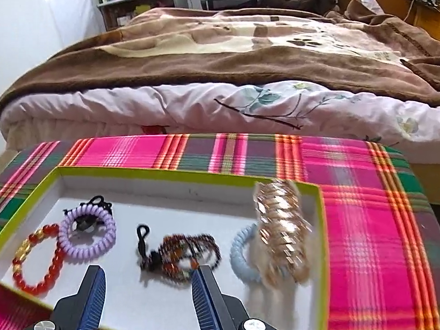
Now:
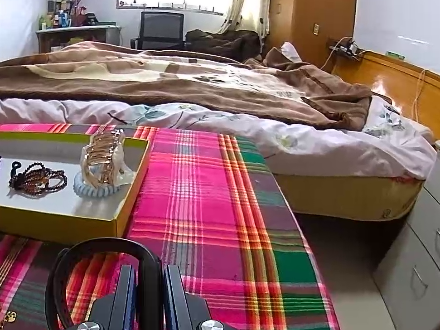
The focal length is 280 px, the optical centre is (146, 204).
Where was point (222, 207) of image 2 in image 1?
[400, 279]
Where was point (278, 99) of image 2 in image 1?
[382, 65]
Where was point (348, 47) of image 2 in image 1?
out of view
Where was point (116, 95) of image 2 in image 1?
[217, 75]
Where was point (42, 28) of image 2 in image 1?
[103, 1]
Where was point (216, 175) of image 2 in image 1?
[385, 221]
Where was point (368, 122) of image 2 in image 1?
out of view
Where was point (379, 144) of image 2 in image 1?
out of view
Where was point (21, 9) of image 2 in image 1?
out of view
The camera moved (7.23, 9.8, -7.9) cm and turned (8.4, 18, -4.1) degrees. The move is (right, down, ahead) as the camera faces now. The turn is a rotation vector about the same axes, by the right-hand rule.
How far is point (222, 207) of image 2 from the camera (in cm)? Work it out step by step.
In image 1: (400, 279)
Lens distortion: too large to triangulate
Estimated depth ≈ 27.6 cm
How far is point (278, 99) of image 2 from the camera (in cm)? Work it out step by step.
In image 1: (382, 65)
Lens distortion: too large to triangulate
Estimated depth ≈ 94.1 cm
